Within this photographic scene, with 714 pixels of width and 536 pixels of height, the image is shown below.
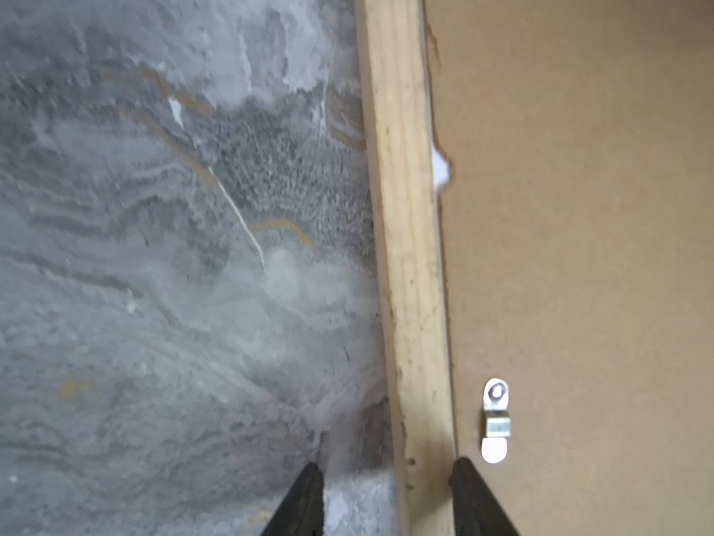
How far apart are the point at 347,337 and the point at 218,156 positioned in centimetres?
6.4

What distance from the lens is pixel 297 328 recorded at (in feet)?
0.354

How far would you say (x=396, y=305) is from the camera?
89mm

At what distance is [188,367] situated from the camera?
106 millimetres

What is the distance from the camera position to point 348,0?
106mm

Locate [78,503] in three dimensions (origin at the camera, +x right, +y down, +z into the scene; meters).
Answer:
(-0.083, 0.066, 0.105)

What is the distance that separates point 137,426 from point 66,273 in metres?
0.046

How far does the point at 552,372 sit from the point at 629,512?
0.059 metres

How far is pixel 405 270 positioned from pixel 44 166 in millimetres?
103

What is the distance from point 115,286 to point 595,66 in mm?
155

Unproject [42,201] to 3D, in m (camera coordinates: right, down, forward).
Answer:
(-0.086, -0.017, 0.102)

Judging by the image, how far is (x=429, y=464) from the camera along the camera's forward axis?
0.091 m

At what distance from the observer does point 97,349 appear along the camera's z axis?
0.104 meters

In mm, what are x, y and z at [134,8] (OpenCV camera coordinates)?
(-61, -67, 103)

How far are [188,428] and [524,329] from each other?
0.352 ft

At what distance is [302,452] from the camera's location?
0.358 ft

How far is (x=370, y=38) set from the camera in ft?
0.286

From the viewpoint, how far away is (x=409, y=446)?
90 millimetres
